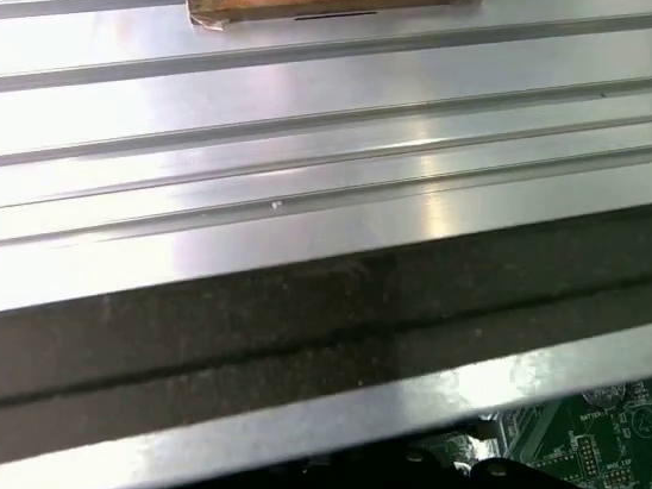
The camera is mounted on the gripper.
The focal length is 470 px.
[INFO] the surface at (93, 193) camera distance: 22.3 cm.
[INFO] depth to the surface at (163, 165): 22.8 cm.
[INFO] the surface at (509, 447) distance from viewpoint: 19.0 cm.
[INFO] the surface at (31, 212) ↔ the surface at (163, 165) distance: 6.2 cm.
